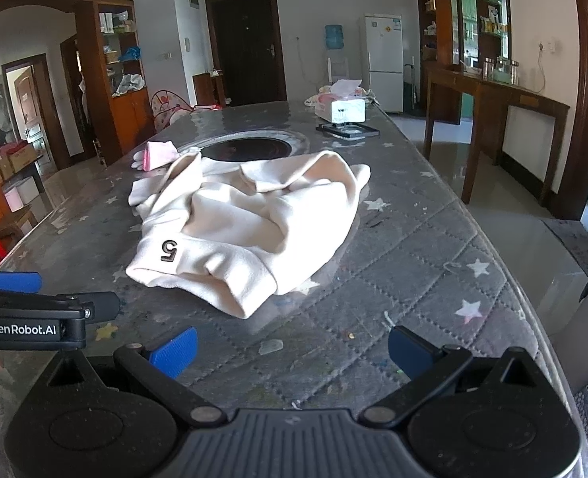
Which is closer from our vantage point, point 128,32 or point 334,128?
point 334,128

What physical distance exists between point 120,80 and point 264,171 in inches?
152.29

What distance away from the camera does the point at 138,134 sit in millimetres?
3184

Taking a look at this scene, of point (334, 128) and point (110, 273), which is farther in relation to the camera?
point (334, 128)

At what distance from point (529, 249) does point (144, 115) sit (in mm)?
4138

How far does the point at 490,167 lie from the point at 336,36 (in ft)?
9.309

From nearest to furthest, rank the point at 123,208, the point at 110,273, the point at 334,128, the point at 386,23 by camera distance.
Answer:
the point at 110,273 < the point at 123,208 < the point at 334,128 < the point at 386,23

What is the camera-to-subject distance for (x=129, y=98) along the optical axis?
9.485 feet

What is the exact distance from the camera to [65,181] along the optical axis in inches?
117.58

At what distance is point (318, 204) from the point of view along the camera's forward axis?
26.2 centimetres

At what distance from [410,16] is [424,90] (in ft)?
3.964

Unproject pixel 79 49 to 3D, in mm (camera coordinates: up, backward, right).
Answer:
(2181, -2115, -2381)

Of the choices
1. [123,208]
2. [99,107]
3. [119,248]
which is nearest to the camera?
[119,248]

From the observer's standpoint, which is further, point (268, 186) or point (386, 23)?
point (386, 23)

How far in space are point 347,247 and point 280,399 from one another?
15.2 cm

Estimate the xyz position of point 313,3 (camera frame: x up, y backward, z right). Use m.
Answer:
(3.398, -3.227, 0.281)

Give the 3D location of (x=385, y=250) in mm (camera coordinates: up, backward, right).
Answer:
(-10, -255, 82)

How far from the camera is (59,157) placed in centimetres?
346.5

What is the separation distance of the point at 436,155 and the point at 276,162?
2448mm

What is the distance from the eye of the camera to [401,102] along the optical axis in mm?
3573

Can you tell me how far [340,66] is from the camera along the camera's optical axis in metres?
3.695

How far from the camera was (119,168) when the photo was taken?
1.890 ft

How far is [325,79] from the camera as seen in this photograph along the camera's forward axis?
3.852 meters
